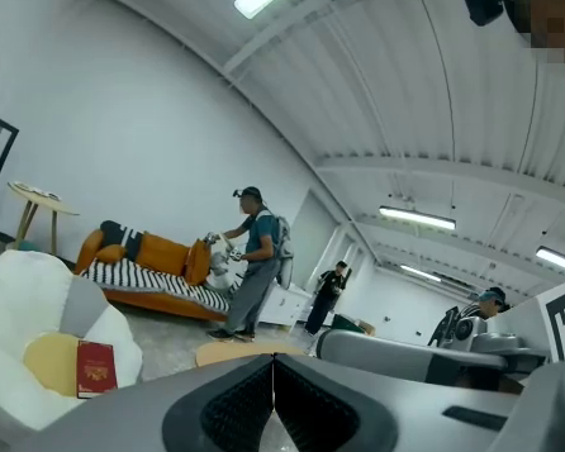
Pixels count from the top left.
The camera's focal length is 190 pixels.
the depth at the surface at (402, 169) (m)? Number only. -> 2.15
Distance from camera to the surface at (383, 320) minus distance to the surface at (359, 118): what is it (m)? Number only. -> 2.64
Between the surface at (430, 233) and the surface at (362, 313), what's closest to the camera? -> surface at (430, 233)
